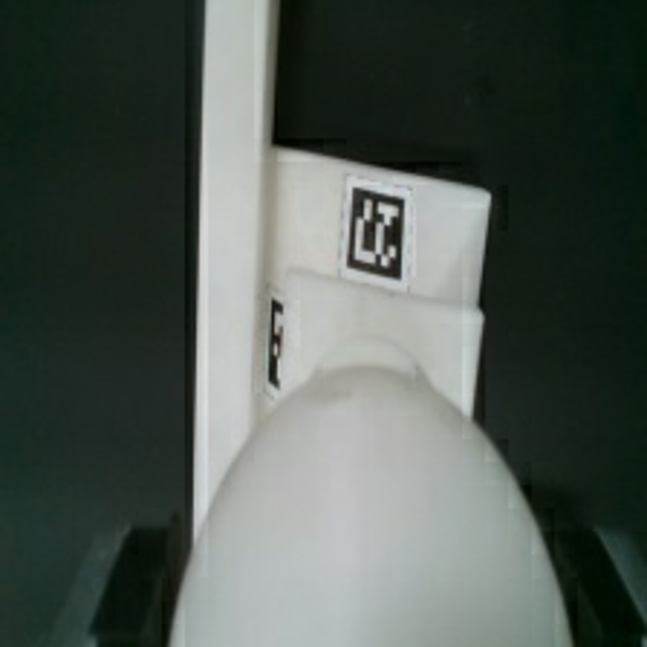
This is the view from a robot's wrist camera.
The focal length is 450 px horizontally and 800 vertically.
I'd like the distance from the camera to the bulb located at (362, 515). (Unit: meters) 0.059m
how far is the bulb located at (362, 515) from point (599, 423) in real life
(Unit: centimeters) 18.1cm
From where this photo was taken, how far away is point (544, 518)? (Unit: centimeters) 20.7cm
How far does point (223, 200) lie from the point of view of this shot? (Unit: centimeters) 15.9cm
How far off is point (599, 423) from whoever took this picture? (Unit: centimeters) 19.9cm
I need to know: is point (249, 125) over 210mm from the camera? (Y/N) N
